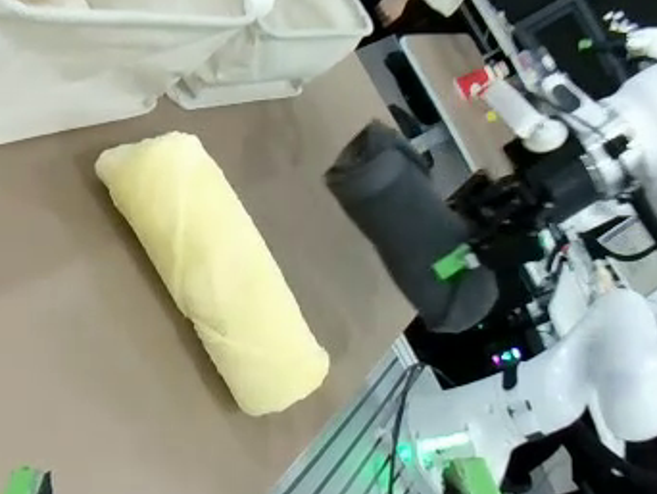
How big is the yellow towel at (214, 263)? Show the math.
Physical size ≈ 21.1 cm
Endpoints: (140, 143), (298, 398)
Size in pixels = √((298 − 140)² + (398 − 143)²) = 300 px
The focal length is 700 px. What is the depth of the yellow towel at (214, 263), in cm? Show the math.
Distance from the camera = focal length × physical size / size in pixels = 700 × 21.1 / 300 = 49.2 cm
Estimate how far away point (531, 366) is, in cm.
92.6
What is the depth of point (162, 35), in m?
0.44
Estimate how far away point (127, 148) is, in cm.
48.4
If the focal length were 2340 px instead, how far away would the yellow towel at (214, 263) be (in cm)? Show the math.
Distance from the camera = focal length × physical size / size in pixels = 2340 × 21.1 / 300 = 164.6 cm
